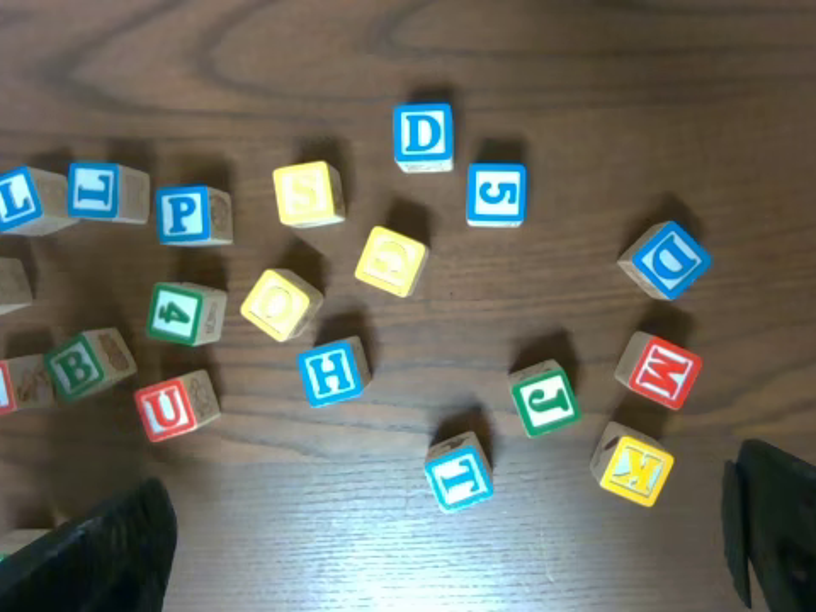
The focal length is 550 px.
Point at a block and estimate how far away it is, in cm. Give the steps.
Position in the image: (663, 262)
Edges: (640, 286), (689, 237)
Size in pixels = sqrt((689 - 640)^2 + (286 - 237)^2) = 69 px
True size ≈ 3.5 cm
Distance from the camera = focal length * true size / size in pixels = 550 * 3.5 / 69 = 27.9 cm
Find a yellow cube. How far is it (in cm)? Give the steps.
Position in the image: (395, 255)
Edges: (365, 251), (421, 274)
Size in pixels = sqrt((421 - 365)^2 + (274 - 251)^2) = 61 px
True size ≈ 3.3 cm
Distance from the camera = focal length * true size / size in pixels = 550 * 3.3 / 61 = 29.8 cm
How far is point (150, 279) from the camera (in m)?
0.34
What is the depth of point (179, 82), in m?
0.33
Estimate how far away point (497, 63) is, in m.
0.32
